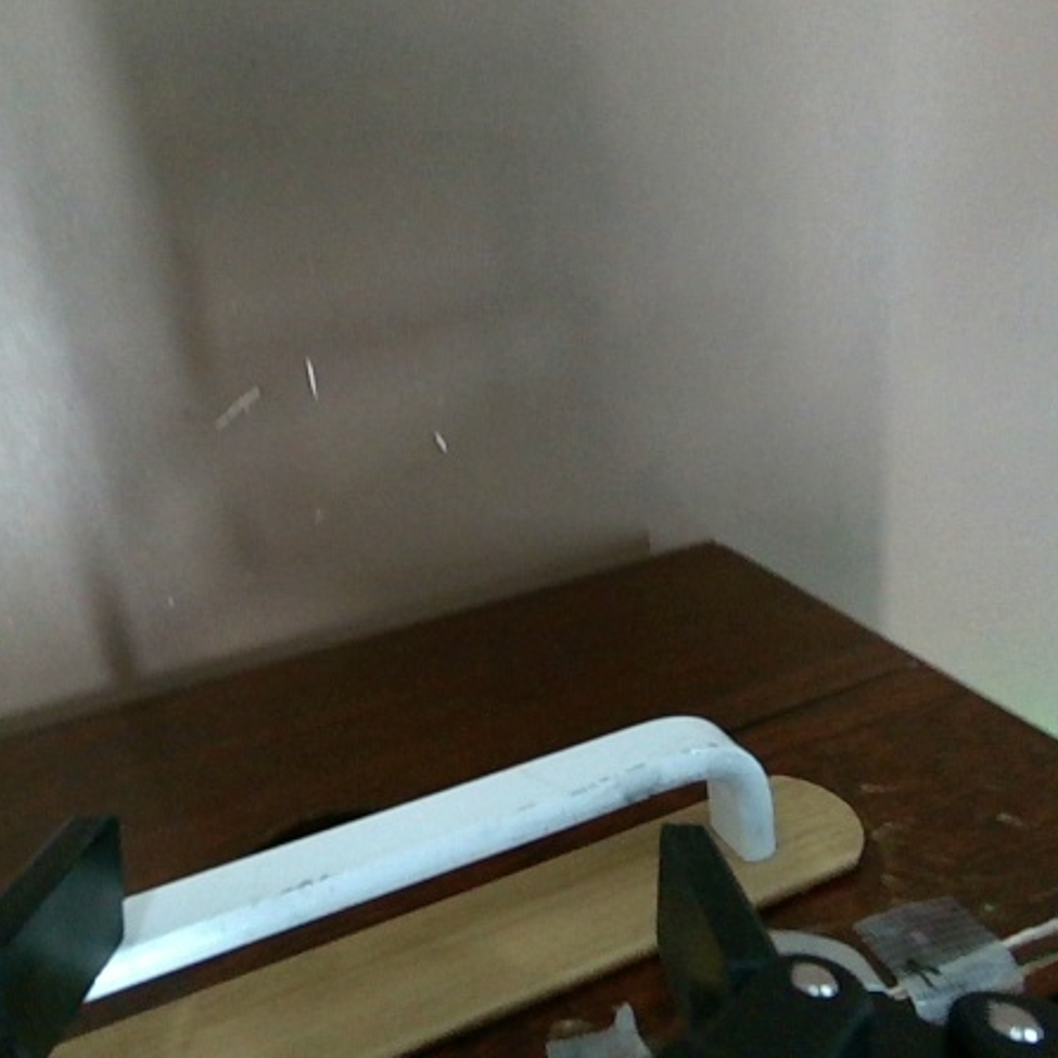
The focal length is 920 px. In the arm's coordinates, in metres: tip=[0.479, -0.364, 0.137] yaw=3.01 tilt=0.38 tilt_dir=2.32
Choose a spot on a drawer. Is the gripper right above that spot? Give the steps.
Drawer: at (466, 952)
Going straight down, the gripper lands at: (390, 846)
Offset right in the picture ≈ 0.015 m
Offset up in the picture ≈ -0.031 m
Picture right, in the arm's axes = (cos(yaw), sin(yaw)) = (cos(3.01), sin(3.01)) = (-0.991, 0.131)
Picture up, in the arm's axes = (-sin(yaw), cos(yaw)) = (-0.131, -0.991)
Move = offset right · picture right + offset up · picture up = 0.015 · (-0.991, 0.131) + (-0.031) · (-0.131, -0.991) = (-0.011, 0.033) m
New position = tip + move = (0.479, -0.364) + (-0.011, 0.033) = (0.468, -0.331) m
Distance to move = √((-0.011)² + 0.033²) = 0.035 m
Lined up (within 0.02 m)? 0.035 ≥ 0.02, so no
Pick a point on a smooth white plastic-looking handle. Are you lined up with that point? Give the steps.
Smooth white plastic-looking handle: at (466, 833)
Going straight down, the gripper lands at: (390, 846)
Offset right in the picture ≈ 0.012 m
Offset up in the picture ≈ 0.005 m
Picture right, in the arm's axes = (cos(yaw), sin(yaw)) = (cos(3.01), sin(3.01)) = (-0.991, 0.131)
Picture up, in the arm's axes = (-sin(yaw), cos(yaw)) = (-0.131, -0.991)
Move = offset right · picture right + offset up · picture up = 0.012 · (-0.991, 0.131) + 0.005 · (-0.131, -0.991) = (-0.013, -0.003) m
New position = tip + move = (0.479, -0.364) + (-0.013, -0.003) = (0.466, -0.367) m
Distance to move = √((-0.013)² + (-0.003)²) = 0.013 m
Lined up (within 0.02 m)? 0.013 < 0.02, so yes
